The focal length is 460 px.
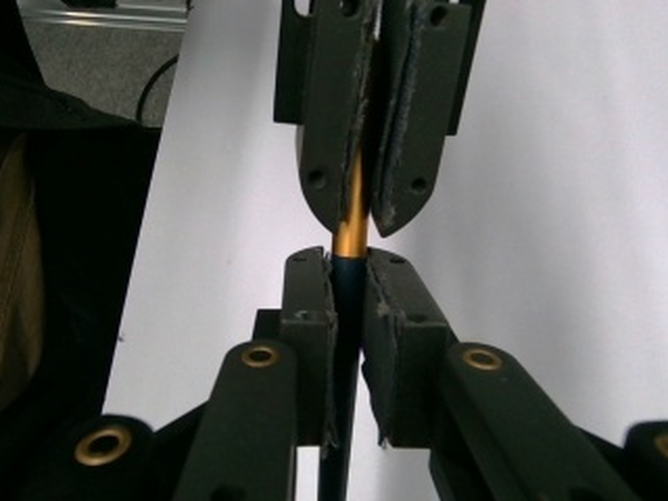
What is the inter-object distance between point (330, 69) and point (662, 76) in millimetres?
286

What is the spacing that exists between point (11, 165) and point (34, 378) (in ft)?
0.501

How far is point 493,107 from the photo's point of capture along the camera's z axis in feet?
0.851

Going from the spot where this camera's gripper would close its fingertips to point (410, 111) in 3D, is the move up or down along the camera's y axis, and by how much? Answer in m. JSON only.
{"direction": "up", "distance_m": 0.031}

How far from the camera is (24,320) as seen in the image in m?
0.282

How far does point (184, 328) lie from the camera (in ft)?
0.654

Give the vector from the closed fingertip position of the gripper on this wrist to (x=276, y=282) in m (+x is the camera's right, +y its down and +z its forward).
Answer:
(-0.027, 0.009, 0.098)

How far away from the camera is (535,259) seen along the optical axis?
0.737 ft

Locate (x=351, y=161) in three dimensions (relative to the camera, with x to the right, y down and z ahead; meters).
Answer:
(0.003, -0.017, 0.085)

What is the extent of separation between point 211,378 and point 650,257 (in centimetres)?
21.4

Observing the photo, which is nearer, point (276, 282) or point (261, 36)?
point (276, 282)

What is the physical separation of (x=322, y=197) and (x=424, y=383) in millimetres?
37

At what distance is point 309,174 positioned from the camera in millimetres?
84

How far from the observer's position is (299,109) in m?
0.084

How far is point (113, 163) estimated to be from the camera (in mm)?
349

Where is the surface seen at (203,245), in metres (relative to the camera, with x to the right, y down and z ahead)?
(-0.063, -0.003, 0.216)

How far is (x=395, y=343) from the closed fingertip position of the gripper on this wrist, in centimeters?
4.6

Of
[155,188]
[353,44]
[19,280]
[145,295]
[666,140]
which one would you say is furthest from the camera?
[19,280]

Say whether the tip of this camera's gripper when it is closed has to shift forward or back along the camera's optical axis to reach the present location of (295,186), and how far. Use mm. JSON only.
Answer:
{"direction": "forward", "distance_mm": 119}

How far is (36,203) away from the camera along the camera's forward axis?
31.3cm

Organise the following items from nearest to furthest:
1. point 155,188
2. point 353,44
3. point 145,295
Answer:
point 353,44, point 145,295, point 155,188

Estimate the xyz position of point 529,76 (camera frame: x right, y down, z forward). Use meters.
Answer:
(0.112, -0.101, 0.270)

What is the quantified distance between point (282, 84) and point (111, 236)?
0.946 ft

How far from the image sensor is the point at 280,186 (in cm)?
23.1

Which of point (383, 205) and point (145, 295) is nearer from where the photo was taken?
point (383, 205)

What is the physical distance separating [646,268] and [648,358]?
4.4 cm

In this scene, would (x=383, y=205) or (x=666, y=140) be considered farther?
(x=666, y=140)
